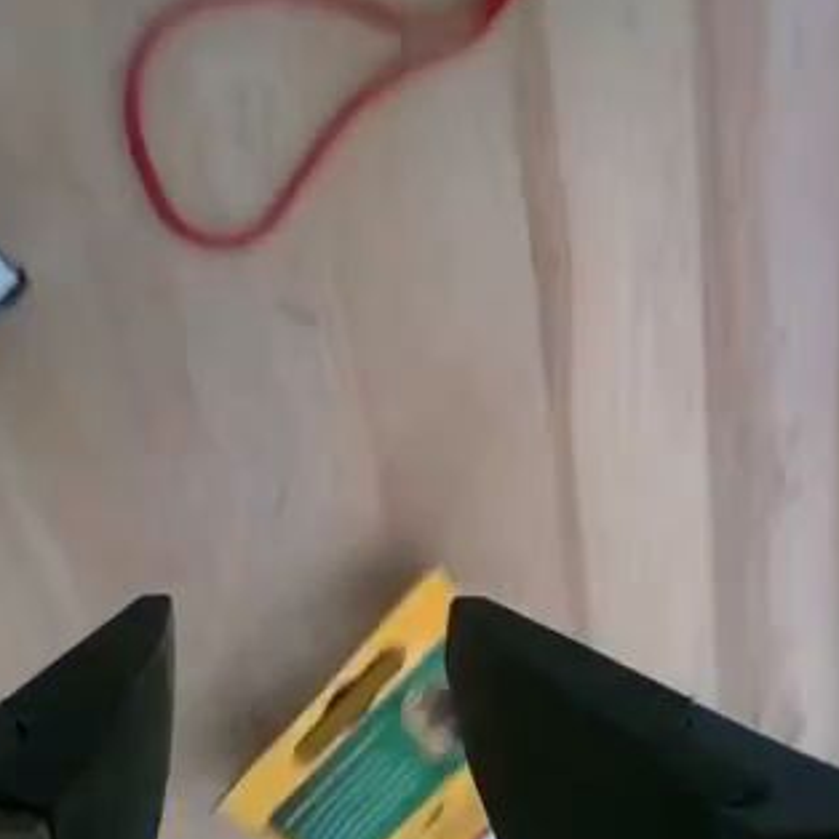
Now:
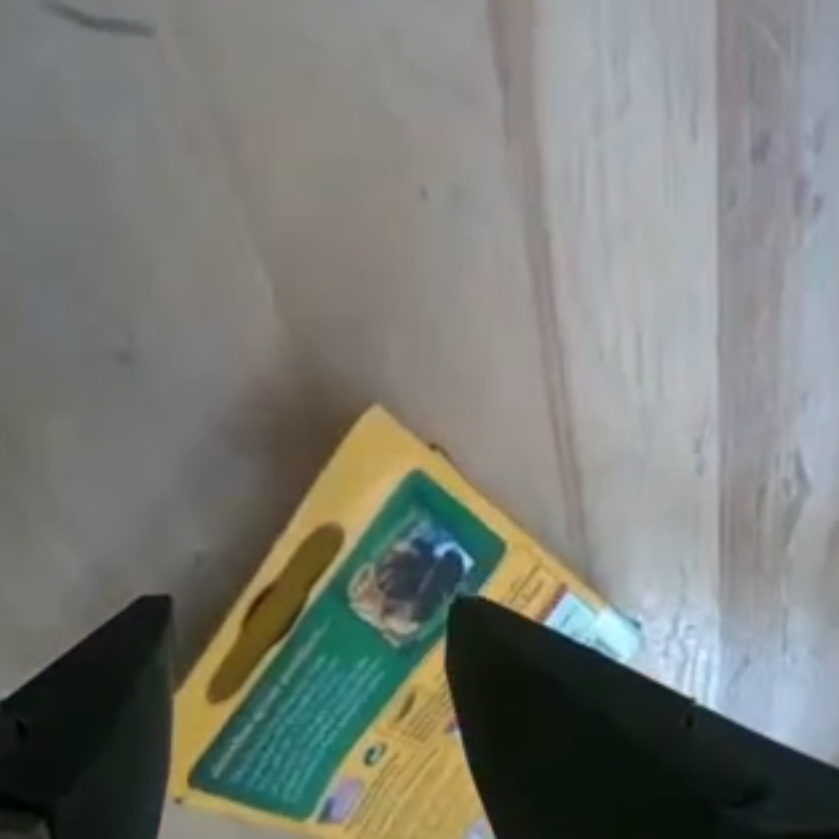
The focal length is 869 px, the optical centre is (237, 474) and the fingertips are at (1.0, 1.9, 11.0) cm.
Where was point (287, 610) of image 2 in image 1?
[355, 709]
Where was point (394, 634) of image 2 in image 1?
[431, 752]
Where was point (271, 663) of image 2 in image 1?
[341, 743]
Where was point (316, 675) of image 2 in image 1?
[372, 763]
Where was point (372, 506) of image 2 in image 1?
[428, 642]
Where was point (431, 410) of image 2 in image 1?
[478, 578]
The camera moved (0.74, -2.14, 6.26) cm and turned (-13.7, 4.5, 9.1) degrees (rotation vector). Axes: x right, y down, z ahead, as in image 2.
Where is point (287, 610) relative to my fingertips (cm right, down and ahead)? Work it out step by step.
Same point in image 1: (355, 709)
Lens distortion: small
Corrected for the turn = (355, 709) rotated by (13.7, -4.5, -9.1) degrees = (301, 480)
Parallax in y = 480 - 610 = -130 px
Pixels from centre = 480 - 474 = 6 px
Depth = (focal length * move down - pixels from centre * move ahead) / parallax = (869 * (-2.14) - 6 * 6.26) / (-130) = (-1859.66 - 37.56) / (-130) = -1897.22 / (-130) = 14.6 cm
Right of the camera = (x - centre x) * depth / focal length = (287 - 237) * 14.6 / 869 = 0.8 cm
Down from the camera = (y - centre y) * depth / focal length = (610 - 474) * 14.6 / 869 = 2.3 cm
Offset = (right, down, depth) - fingertips = (0.8, 2.3, 14.6) - (1.0, 1.9, 11.0) = (-0.2, 0.4, 3.6) cm
Would closing now pinch that exact spot? no
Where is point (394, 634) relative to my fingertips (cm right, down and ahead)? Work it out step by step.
Same point in image 1: (431, 752)
Lens distortion: small
Corrected for the turn = (431, 752) rotated by (13.7, -4.5, -9.1) degrees = (377, 507)
Parallax in y = 507 - 634 = -127 px
Pixels from centre = 507 - 474 = 33 px
Depth = (focal length * move down - pixels from centre * move ahead) / parallax = (869 * (-2.14) - 33 * 6.26) / (-127) = (-1859.66 - 206.58) / (-127) = -2066.24 / (-127) = 16.3 cm
Right of the camera = (x - centre x) * depth / focal length = (394 - 237) * 16.3 / 869 = 2.9 cm
Down from the camera = (y - centre y) * depth / focal length = (634 - 474) * 16.3 / 869 = 3.0 cm
Offset = (right, down, depth) - fingertips = (2.9, 3.0, 16.3) - (1.0, 1.9, 11.0) = (1.9, 1.1, 5.3) cm
Would closing now pinch that exact spot? no
